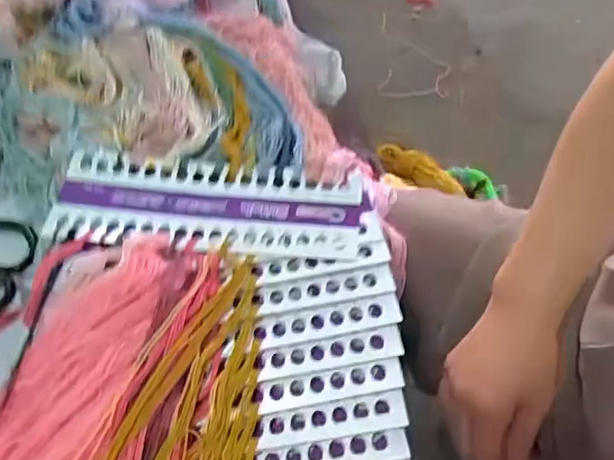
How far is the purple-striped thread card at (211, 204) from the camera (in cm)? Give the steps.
Edges: (60, 193), (358, 228)
Physical size ≈ 23.7 cm
Size in the image = sqrt((358 - 60)^2 + (228 - 193)^2) = 300 px
Focal length ≈ 510 px
Depth = focal length * physical size / size in the image = 510 * 23.7 / 300 = 40.3 cm
